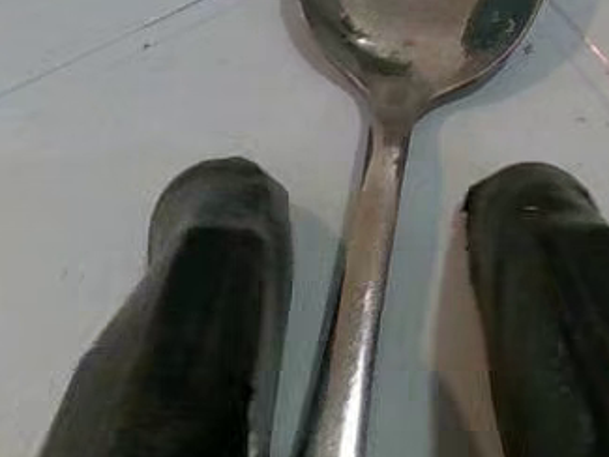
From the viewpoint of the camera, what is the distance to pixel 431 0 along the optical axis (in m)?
0.113

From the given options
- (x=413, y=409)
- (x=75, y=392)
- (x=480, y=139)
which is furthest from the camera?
(x=480, y=139)

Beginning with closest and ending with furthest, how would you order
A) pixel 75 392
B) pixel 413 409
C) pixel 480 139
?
pixel 75 392
pixel 413 409
pixel 480 139

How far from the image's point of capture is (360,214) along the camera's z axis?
0.361 ft

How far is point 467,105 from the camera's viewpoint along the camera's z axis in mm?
120

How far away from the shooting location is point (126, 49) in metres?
0.125

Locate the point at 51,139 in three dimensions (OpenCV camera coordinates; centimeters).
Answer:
(-3.9, -1.4, 11.7)

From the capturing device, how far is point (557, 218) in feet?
0.286

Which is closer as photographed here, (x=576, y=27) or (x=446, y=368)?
(x=446, y=368)

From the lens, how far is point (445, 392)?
94mm

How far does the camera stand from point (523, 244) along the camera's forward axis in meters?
0.086

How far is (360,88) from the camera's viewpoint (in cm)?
11.6

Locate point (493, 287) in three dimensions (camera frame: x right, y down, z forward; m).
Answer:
(0.023, 0.007, 0.094)

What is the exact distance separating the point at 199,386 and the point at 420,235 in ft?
0.165

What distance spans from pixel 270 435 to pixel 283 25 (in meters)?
0.070

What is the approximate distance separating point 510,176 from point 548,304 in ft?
0.112

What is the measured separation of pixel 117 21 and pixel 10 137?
0.027 m

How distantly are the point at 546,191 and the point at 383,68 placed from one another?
3.2 cm

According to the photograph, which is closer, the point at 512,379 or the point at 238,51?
the point at 512,379

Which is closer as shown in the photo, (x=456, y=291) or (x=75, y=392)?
(x=75, y=392)

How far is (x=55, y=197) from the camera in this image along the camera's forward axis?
0.113 m

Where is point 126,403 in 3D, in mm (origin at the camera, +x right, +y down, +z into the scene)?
(-14, 14, 63)
